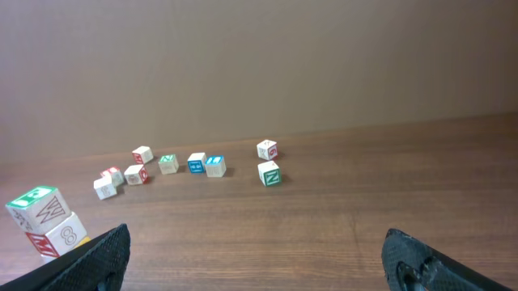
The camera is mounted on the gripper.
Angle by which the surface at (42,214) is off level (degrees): 89
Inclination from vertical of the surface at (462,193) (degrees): 90
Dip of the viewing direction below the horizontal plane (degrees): 25
